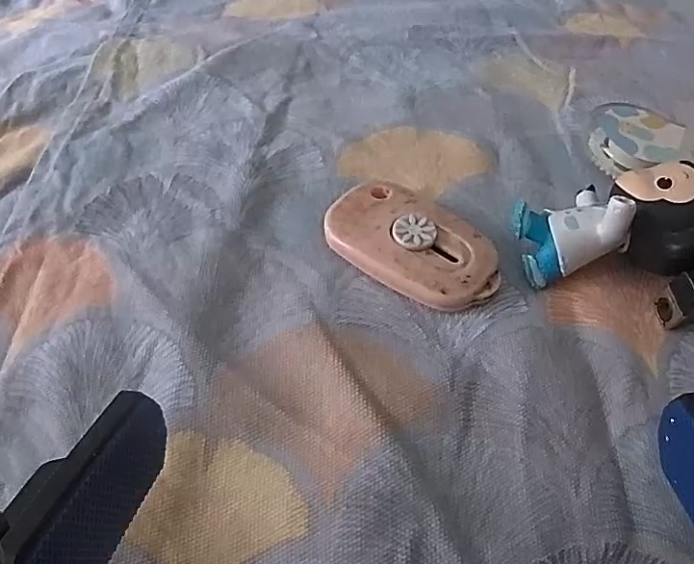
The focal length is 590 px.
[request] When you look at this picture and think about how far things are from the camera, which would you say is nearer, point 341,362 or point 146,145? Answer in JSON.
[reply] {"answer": "point 341,362"}
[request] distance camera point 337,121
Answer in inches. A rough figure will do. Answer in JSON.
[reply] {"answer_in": 9}
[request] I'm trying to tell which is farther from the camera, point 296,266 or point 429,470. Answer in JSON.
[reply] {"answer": "point 296,266"}
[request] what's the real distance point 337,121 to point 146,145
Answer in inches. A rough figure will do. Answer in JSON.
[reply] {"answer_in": 3}
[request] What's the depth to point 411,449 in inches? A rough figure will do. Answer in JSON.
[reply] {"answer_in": 6}
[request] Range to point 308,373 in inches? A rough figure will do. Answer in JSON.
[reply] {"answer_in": 6}
